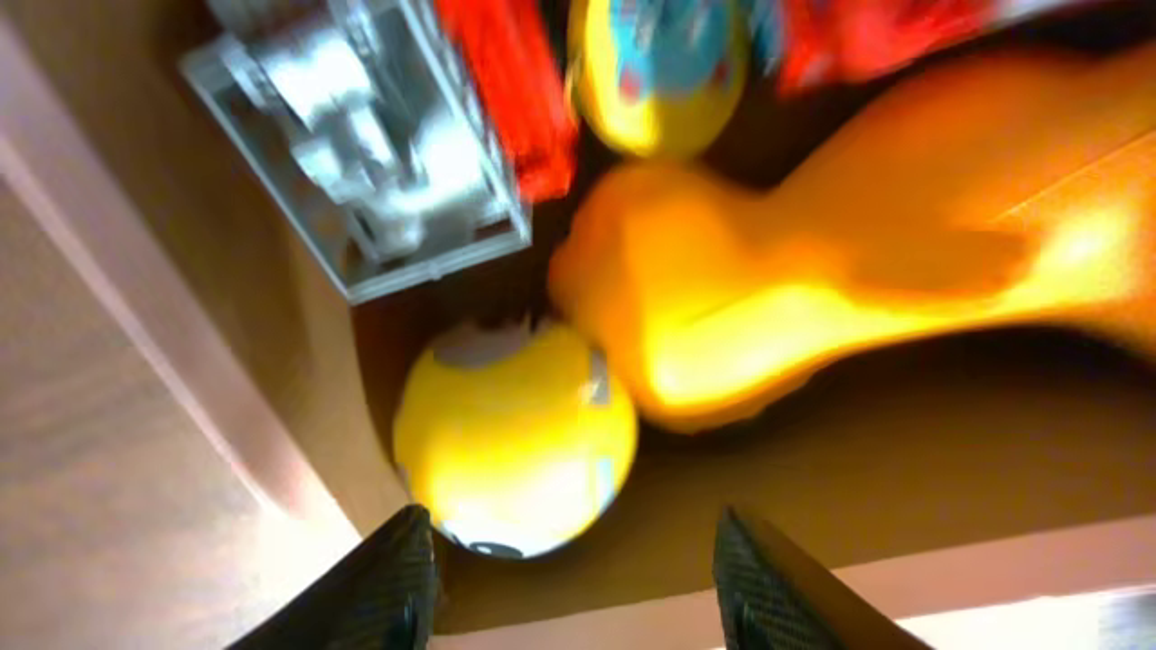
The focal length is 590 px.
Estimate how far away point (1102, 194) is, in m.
0.106
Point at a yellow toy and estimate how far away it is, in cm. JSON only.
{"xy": [515, 427], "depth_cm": 12.8}
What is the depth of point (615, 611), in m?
0.129
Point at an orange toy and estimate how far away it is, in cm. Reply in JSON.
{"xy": [961, 219], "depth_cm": 11.3}
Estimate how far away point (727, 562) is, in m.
0.089
